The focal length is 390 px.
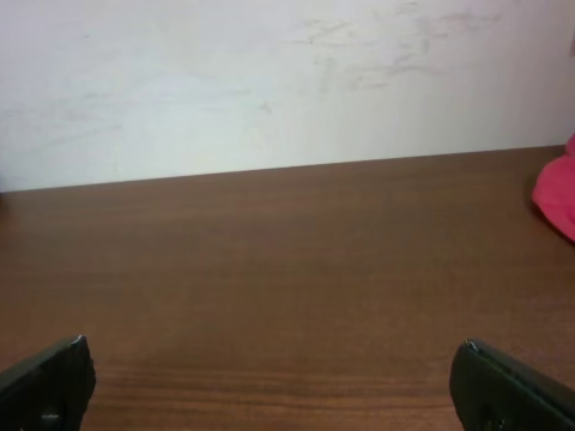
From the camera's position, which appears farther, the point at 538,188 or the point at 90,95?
the point at 90,95

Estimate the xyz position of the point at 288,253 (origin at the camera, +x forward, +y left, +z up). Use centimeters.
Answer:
(42.4, 0.0, -4.1)

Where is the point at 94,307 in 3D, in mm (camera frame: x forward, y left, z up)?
(380, 194, -92)

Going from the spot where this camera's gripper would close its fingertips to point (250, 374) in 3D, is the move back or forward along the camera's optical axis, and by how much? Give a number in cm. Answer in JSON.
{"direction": "forward", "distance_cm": 20.0}

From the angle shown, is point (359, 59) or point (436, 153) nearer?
point (359, 59)

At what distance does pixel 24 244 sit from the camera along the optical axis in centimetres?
50.5

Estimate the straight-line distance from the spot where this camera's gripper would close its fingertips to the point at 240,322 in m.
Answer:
0.257

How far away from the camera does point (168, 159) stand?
0.633m

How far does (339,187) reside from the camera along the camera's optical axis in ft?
1.796

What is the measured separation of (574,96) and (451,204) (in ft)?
0.869

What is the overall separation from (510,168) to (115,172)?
1.997ft

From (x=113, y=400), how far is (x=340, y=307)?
7.77 inches

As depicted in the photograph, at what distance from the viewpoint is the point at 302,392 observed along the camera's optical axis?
0.278 m

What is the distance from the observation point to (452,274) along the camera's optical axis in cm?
36.9

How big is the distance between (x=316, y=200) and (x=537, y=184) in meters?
0.258

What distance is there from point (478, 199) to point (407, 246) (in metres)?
0.133

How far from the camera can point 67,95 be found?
0.585 meters

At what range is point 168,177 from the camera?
0.649 metres

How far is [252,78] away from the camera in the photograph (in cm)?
56.2

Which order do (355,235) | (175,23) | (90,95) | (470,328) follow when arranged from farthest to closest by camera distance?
(90,95), (175,23), (355,235), (470,328)

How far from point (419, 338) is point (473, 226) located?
0.583ft

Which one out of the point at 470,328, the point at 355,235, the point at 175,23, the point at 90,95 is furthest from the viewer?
the point at 90,95

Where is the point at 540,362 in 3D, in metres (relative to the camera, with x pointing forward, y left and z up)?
(0.280, -0.179, -0.104)

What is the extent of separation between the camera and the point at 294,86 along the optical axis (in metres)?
0.566

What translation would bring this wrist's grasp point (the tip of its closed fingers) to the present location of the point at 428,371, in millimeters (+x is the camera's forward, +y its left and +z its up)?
(187, -105, -78)

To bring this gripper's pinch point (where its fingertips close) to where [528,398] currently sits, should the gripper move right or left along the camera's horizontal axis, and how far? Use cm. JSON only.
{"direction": "right", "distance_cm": 4.7}

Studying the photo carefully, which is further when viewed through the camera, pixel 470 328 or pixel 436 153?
pixel 436 153
